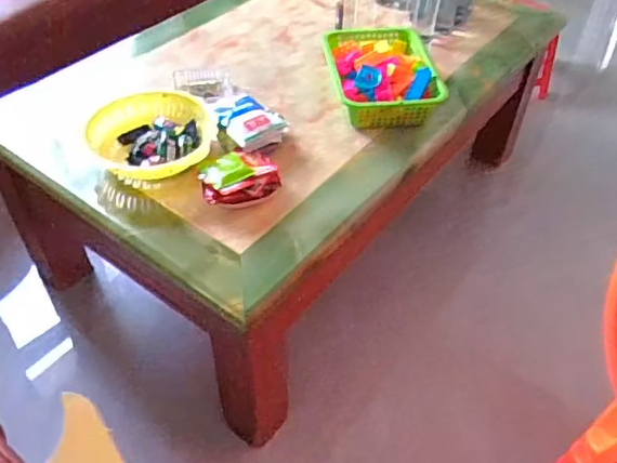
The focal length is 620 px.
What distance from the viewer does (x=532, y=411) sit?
4.296ft

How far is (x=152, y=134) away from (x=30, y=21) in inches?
32.91

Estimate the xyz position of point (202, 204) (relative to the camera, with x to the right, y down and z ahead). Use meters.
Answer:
(-0.182, -0.046, 1.064)

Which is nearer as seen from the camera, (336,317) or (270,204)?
(270,204)

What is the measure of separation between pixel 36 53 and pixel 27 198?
539mm

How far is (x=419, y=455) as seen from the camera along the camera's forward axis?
1.420 meters

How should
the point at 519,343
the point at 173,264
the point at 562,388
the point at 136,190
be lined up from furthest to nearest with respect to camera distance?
1. the point at 519,343
2. the point at 562,388
3. the point at 136,190
4. the point at 173,264

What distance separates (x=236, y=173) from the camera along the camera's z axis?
106.4cm

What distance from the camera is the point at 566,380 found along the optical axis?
4.221 feet

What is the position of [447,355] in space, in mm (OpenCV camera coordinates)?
(326, 291, 1445)

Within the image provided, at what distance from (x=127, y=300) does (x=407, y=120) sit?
804 mm

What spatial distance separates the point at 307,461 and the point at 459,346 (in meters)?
0.471

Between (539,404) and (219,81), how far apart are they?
968 millimetres

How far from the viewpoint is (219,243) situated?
1034 millimetres

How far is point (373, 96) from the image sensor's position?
1.212 meters

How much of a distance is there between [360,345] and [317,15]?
2.763ft

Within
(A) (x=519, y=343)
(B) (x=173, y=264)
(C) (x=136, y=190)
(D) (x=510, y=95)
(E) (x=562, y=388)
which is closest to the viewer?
(B) (x=173, y=264)

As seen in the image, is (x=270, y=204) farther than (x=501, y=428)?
No

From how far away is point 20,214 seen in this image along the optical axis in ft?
4.870

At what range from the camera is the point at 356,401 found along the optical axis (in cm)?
130.2

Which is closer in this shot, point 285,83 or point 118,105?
point 118,105

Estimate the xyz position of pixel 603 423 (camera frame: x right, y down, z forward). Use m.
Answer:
(0.479, 0.312, 0.999)

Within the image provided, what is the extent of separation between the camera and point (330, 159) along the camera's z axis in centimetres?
116.2
